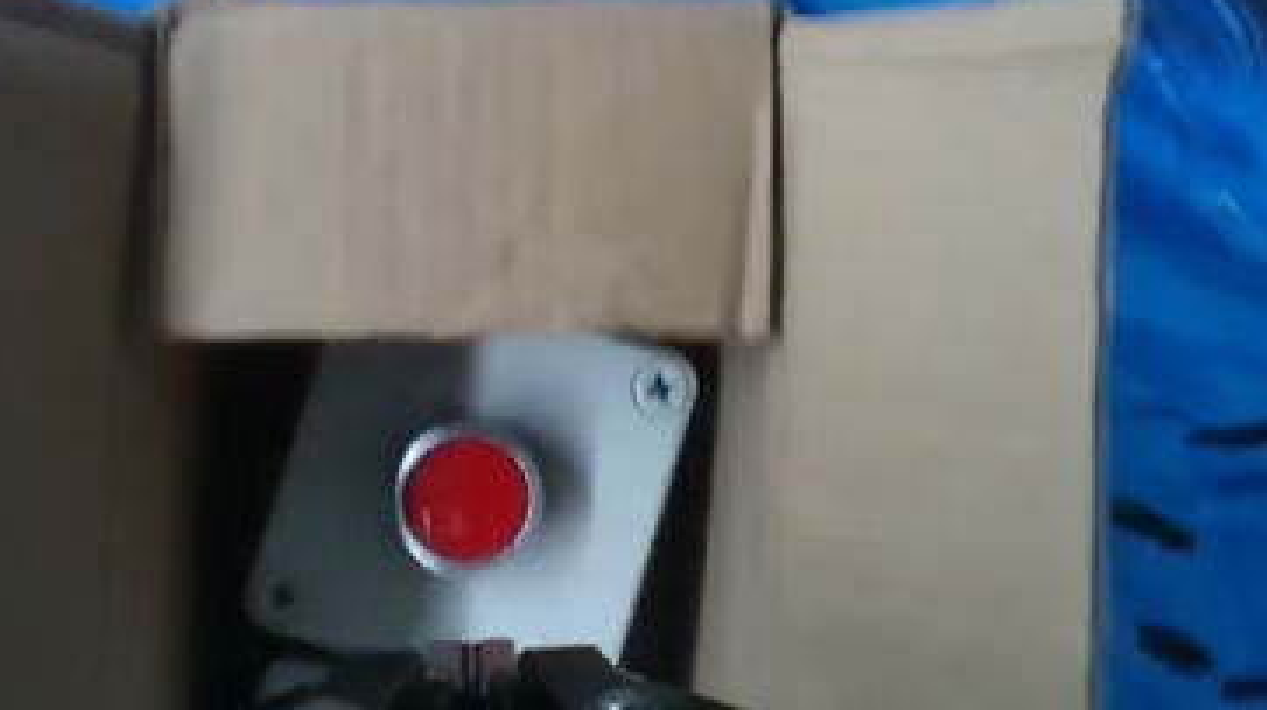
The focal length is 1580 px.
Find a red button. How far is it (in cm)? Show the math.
Position in the image: (470, 494)
Edge pixels: (404, 501), (530, 501)
Size in pixels = 530 − 404 = 126 px
True size ≈ 2.3 cm
Distance from the camera = focal length × true size / size in pixels = 1580 × 2.3 / 126 = 28.8 cm
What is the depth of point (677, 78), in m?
0.263
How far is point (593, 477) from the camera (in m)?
0.300
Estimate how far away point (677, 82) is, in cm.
26.3
